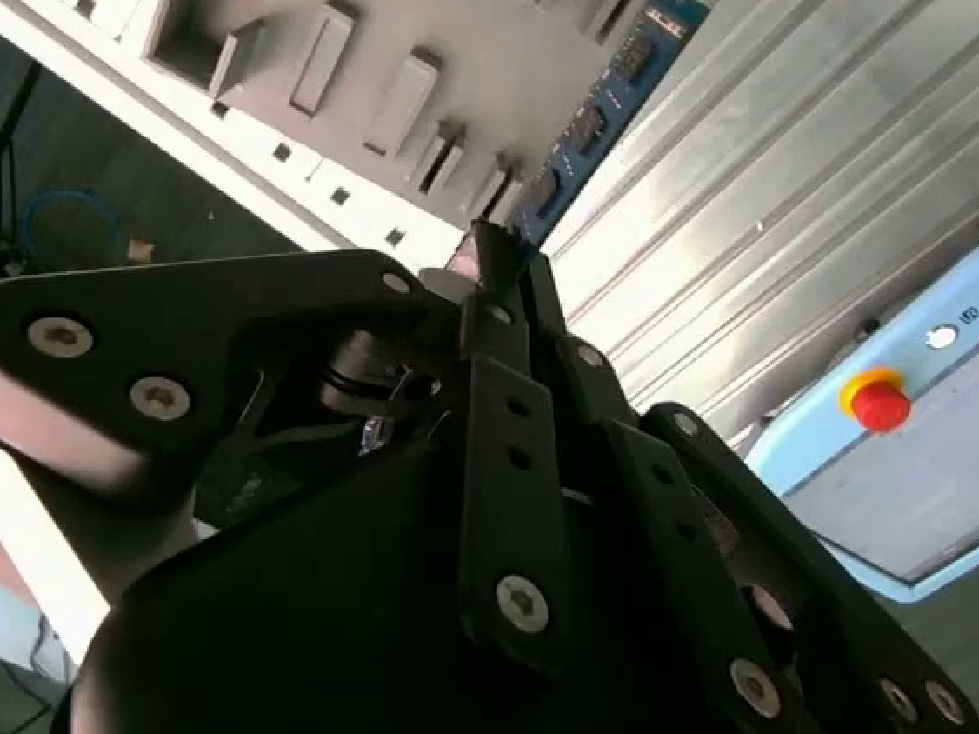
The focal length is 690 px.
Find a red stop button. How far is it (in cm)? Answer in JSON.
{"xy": [877, 400], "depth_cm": 25.6}
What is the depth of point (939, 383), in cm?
26.1
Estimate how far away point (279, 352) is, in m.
0.100
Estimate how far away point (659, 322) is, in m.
0.252
